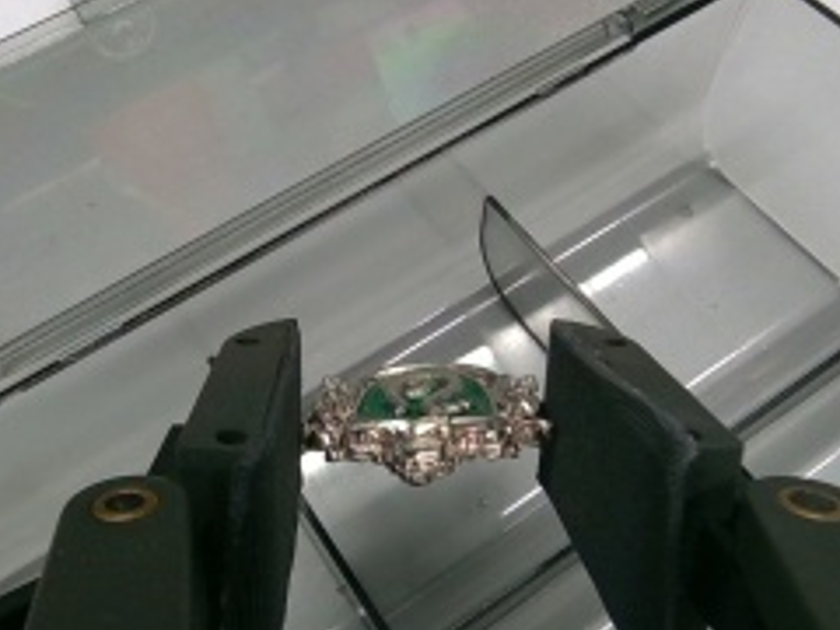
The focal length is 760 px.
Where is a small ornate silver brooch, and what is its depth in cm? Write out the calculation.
Pixel: (414, 421)
Endpoints: (309, 425), (547, 425)
Size in the image = 547 - 309 = 238 px
True size ~ 3.1 cm
Distance = focal length * true size / size in the image = 760 * 3.1 / 238 = 9.9 cm
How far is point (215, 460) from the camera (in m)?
0.076
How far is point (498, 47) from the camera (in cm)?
18.7
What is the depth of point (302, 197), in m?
0.121
